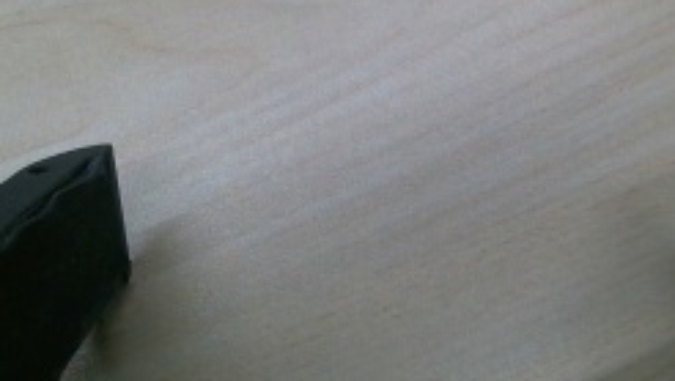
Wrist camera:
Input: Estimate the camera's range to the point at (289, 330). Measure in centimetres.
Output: 9.5 cm
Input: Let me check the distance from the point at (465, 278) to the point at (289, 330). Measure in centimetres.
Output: 2.9 cm
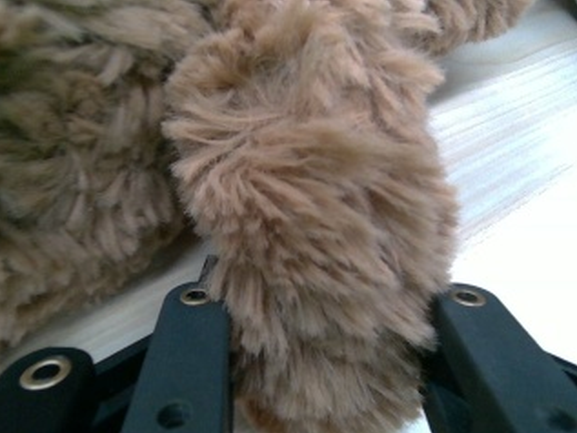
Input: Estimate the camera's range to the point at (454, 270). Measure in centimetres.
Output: 12.3 cm
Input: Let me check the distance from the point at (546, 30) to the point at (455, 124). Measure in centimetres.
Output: 8.5 cm
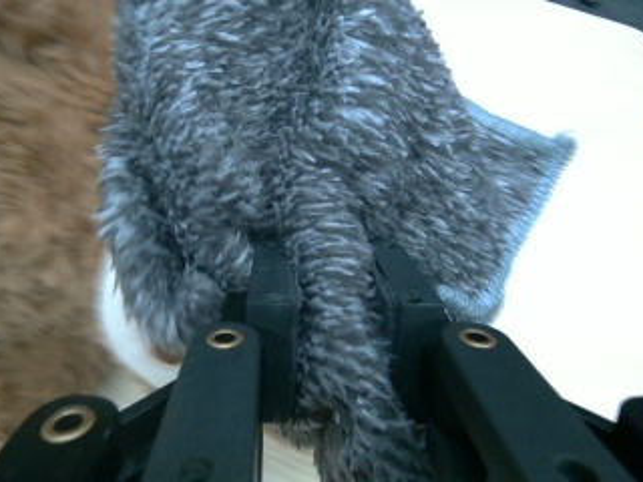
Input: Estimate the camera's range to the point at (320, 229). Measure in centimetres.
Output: 9.0 cm
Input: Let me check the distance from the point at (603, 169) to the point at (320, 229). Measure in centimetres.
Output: 27.4 cm
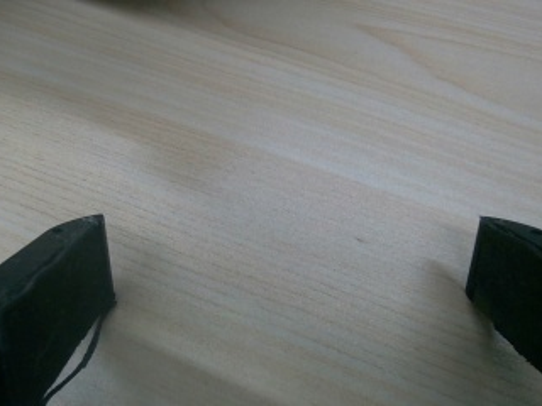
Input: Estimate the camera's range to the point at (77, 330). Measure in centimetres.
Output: 6.8 cm
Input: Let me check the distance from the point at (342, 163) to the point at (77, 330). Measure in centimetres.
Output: 8.5 cm
